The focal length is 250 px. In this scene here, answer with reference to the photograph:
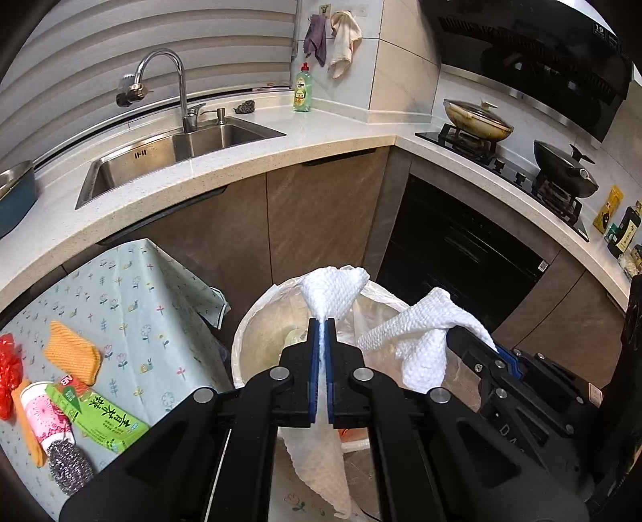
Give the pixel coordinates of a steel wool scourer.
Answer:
[70, 468]

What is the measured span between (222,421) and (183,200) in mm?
459

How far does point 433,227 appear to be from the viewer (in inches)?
32.74

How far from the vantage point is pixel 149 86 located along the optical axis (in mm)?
579

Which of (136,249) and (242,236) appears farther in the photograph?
(242,236)

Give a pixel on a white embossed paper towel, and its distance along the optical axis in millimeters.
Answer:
[335,291], 144 millimeters

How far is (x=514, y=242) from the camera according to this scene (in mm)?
600

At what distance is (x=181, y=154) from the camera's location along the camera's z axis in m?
0.733

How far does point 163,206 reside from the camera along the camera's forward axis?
0.386m

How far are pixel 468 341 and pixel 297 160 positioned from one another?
533mm

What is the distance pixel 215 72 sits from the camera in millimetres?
727

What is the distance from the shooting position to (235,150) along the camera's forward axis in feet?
1.655

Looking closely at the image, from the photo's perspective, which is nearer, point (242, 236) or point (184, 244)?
point (184, 244)

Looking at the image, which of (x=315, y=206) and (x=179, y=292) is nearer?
(x=179, y=292)

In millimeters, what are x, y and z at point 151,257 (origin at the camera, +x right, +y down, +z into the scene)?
(-284, -4, 343)

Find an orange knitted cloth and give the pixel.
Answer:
(72, 351)

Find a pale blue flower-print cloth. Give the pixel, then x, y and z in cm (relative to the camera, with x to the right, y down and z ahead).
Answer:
(133, 305), at (-26.1, 6.2, 26.5)

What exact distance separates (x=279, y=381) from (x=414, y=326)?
0.367 feet

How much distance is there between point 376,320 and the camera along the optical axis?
1.239 ft

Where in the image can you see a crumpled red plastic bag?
(8, 374)

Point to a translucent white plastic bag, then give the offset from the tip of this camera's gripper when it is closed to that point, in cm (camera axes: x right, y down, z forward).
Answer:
(257, 333), offset (-8.9, 6.7, 19.6)

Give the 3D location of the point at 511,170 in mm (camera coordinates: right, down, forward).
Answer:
(708, -336, 677)

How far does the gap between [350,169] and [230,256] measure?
44.0cm
